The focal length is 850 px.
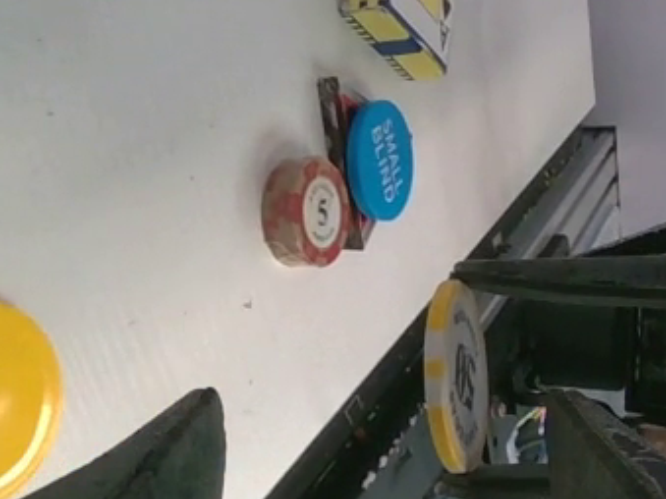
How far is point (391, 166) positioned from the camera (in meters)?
0.36

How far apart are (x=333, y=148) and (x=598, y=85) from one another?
1.657 ft

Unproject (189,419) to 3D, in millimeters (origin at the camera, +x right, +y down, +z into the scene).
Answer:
(-21, 25, 123)

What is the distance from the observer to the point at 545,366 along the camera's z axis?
51.9 centimetres

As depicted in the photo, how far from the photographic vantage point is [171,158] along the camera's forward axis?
0.871 feet

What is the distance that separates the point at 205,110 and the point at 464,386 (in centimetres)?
15.0

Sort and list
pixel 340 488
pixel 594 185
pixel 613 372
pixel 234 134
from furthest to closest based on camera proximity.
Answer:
pixel 594 185
pixel 613 372
pixel 340 488
pixel 234 134

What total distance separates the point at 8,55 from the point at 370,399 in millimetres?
227

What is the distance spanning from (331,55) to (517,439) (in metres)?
0.27

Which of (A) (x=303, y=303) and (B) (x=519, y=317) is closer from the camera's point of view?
(A) (x=303, y=303)

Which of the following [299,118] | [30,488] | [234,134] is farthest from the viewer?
[299,118]

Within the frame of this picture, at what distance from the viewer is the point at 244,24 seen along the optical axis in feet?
0.97

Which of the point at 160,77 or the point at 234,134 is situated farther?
the point at 234,134

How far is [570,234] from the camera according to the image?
2.147 feet

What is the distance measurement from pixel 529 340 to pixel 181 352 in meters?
0.31

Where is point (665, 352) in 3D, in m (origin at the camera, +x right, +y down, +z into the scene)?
(0.190, 0.059, 0.466)

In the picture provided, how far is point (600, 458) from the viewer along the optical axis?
0.10m

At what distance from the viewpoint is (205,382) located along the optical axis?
0.28 metres

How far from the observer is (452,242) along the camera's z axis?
45.9 cm

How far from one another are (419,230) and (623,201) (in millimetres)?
454

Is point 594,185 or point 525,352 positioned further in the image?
point 594,185

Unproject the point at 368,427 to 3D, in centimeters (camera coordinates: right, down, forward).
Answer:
(1.7, 8.2, 38.4)

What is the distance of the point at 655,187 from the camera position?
786 millimetres
